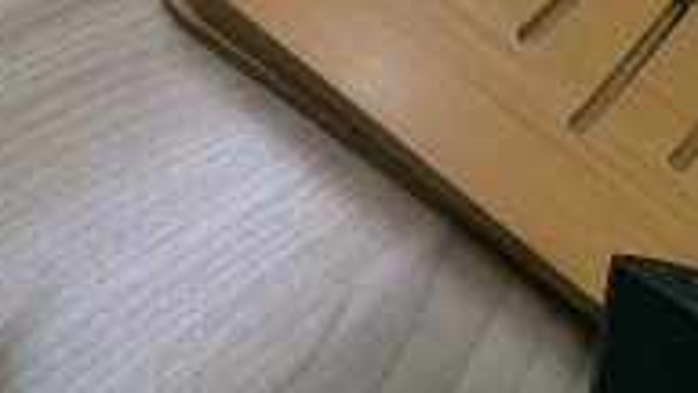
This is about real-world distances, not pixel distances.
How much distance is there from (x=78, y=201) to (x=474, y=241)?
61 mm

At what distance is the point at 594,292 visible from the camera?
0.394 feet

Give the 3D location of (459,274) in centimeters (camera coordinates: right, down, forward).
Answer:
(1.6, 1.2, 12.4)

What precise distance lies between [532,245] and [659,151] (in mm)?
29

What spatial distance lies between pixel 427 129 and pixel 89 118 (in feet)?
0.172

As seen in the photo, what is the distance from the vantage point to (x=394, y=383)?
0.114m

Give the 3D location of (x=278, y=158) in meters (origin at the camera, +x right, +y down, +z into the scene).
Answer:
(-0.012, -0.006, 0.126)

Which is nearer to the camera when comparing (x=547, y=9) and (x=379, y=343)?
(x=379, y=343)

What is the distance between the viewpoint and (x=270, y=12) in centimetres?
12.7

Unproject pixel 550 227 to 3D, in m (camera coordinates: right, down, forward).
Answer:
(0.029, 0.005, 0.123)

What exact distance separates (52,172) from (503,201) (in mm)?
68

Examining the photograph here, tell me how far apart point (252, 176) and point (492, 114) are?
39 mm

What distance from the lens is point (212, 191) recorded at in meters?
0.120

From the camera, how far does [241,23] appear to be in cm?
12.7

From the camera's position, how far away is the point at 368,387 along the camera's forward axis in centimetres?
11.2

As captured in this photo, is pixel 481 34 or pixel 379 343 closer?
pixel 379 343

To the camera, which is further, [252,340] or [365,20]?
[365,20]

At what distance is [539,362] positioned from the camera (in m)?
0.121

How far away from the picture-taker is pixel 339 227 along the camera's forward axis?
0.123 metres

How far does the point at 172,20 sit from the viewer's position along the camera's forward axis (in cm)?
13.2

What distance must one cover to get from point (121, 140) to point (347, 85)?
0.118 feet
